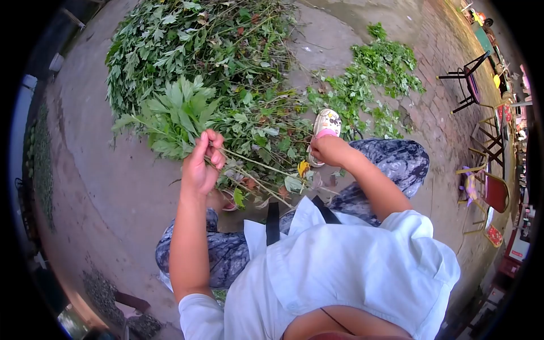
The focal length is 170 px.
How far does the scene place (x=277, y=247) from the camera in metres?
0.260

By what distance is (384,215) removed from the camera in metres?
0.325

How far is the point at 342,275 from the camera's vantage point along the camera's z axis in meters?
0.173

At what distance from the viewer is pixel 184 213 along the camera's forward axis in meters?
0.266

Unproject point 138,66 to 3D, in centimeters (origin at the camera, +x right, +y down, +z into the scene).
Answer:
(-43.7, -31.7, 35.3)

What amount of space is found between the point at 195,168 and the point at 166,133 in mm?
76

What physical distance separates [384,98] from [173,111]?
0.972m

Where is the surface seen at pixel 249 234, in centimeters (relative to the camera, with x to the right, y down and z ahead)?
(-6.6, 17.2, 41.0)

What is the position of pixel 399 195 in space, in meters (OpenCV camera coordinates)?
(0.270, 0.064, 0.303)

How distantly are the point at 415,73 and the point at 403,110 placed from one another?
0.371m

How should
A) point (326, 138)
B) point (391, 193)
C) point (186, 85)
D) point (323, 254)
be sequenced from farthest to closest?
point (326, 138)
point (391, 193)
point (186, 85)
point (323, 254)

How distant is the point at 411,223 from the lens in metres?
0.179

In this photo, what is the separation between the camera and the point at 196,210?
0.277 metres

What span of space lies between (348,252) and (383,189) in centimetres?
18.4

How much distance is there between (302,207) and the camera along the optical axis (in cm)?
37.0

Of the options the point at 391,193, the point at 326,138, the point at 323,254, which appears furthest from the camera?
the point at 326,138

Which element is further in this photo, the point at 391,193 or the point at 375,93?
the point at 375,93

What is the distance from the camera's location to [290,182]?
0.966 feet

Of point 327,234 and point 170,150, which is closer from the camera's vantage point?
point 327,234

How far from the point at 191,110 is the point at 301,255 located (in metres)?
0.281

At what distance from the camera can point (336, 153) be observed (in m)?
0.363

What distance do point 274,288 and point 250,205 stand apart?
0.626 metres

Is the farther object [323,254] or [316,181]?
[316,181]
